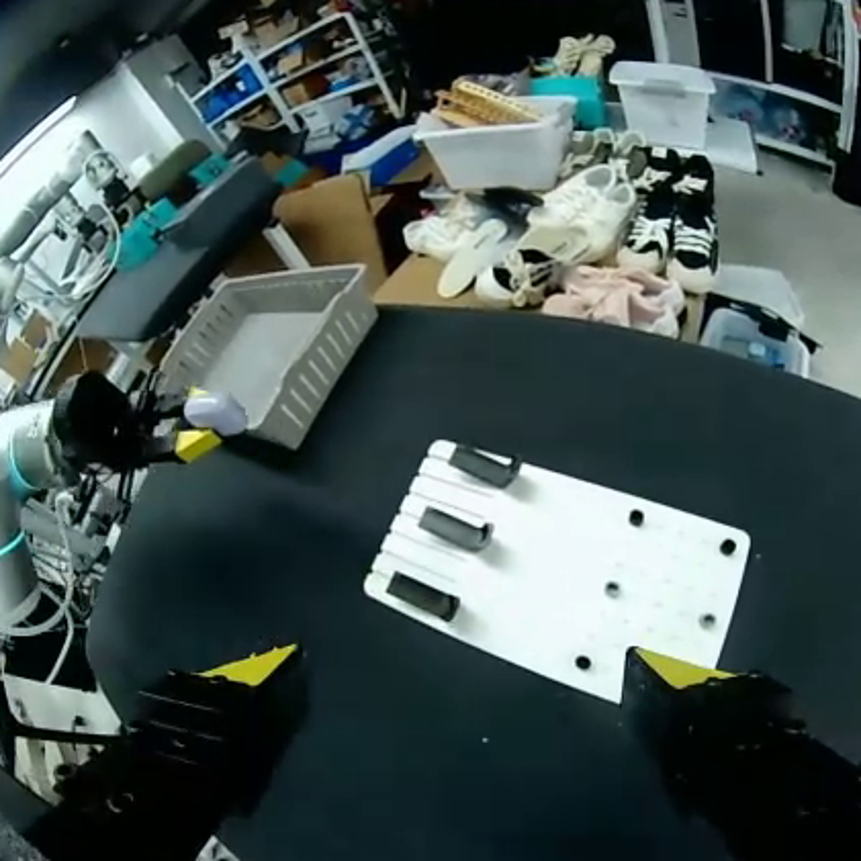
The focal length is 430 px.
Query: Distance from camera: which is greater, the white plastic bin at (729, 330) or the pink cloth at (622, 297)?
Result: white plastic bin
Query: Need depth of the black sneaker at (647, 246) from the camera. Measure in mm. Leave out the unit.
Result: 704
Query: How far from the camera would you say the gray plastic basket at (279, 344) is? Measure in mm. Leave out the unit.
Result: 582
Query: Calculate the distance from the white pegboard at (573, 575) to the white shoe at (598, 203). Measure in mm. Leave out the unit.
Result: 841
